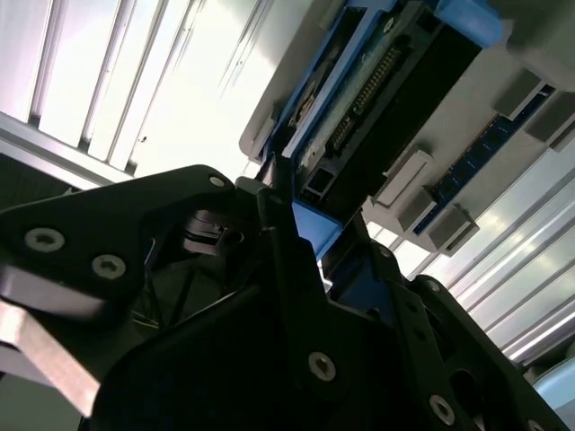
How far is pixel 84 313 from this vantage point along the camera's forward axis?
6.2 cm

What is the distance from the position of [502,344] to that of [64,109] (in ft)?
1.623

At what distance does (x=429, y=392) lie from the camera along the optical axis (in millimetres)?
70

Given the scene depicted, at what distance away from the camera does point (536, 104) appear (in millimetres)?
233

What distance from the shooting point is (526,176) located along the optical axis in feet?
0.967

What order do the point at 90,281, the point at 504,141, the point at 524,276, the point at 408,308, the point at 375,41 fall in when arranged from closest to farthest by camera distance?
the point at 90,281 → the point at 408,308 → the point at 375,41 → the point at 504,141 → the point at 524,276

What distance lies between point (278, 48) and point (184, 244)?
0.194 metres

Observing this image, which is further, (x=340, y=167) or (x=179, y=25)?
(x=179, y=25)

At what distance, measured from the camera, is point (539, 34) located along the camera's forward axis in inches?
4.48

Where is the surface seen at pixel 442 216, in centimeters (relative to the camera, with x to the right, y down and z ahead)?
(13.4, 0.3, 30.5)

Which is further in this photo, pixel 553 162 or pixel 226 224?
pixel 553 162

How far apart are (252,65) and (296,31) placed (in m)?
0.038

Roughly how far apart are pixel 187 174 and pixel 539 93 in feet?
0.802

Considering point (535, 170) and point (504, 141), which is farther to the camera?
point (535, 170)

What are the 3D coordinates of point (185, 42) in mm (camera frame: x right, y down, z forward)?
(-71, -121, 249)

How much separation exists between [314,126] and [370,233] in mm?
203

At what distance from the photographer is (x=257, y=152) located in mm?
277

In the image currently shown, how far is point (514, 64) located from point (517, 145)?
63 mm

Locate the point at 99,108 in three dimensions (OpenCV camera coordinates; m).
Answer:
(-0.145, -0.082, 0.275)

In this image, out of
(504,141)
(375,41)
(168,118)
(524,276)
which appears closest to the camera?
(375,41)

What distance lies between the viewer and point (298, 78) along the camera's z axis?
0.836 ft

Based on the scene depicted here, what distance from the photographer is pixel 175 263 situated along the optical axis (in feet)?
0.330

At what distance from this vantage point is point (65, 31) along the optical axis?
9.74 inches
